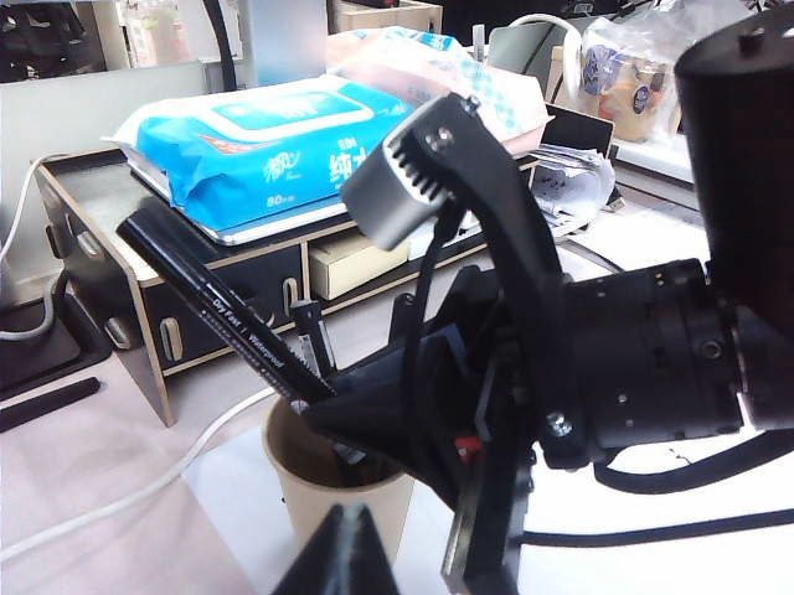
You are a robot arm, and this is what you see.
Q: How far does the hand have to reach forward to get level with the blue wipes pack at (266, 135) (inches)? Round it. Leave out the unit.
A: 12
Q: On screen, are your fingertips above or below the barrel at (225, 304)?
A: Below.
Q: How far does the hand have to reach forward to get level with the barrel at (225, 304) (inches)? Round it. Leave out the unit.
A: 5
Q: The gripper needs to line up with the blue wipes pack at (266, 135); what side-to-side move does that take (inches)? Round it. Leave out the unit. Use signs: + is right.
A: -3
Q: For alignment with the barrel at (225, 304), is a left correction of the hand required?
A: Yes.
